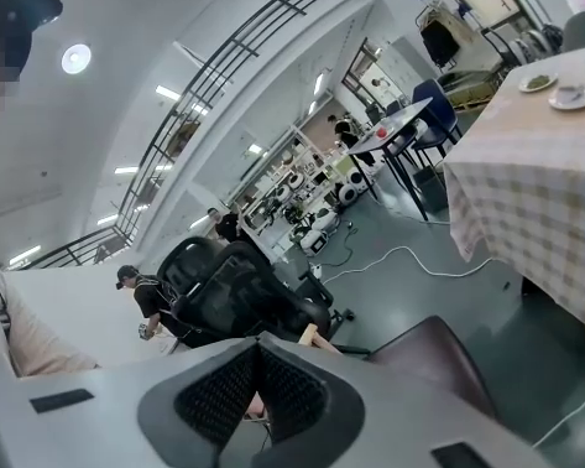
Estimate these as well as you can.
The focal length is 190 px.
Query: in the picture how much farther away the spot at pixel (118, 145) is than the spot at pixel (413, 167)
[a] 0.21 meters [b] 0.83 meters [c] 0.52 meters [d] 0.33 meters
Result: [b] 0.83 meters
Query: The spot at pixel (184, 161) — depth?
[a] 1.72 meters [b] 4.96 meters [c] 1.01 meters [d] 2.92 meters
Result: [d] 2.92 meters
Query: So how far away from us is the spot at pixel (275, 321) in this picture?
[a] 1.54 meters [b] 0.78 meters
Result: [b] 0.78 meters
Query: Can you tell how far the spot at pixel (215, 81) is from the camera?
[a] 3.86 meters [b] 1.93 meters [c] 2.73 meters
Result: [c] 2.73 meters
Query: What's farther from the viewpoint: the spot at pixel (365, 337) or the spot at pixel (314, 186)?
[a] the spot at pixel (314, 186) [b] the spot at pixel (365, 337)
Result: [a] the spot at pixel (314, 186)
